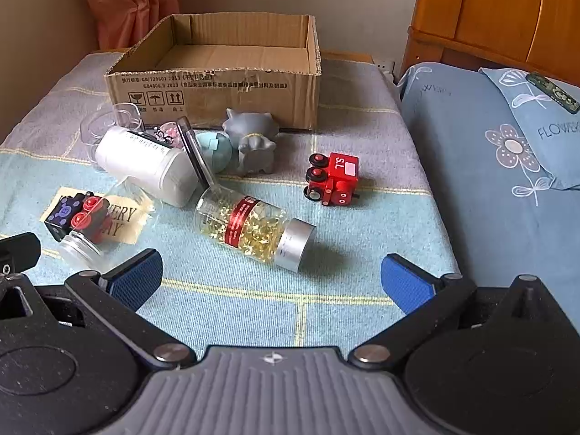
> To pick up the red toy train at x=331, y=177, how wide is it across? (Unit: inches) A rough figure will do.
2 in
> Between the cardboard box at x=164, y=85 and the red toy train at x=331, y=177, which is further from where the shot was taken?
The cardboard box
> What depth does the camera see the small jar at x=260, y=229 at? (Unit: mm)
255 mm
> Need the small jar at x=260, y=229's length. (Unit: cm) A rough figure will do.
9 cm
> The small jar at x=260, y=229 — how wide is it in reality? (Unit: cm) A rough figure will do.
4 cm
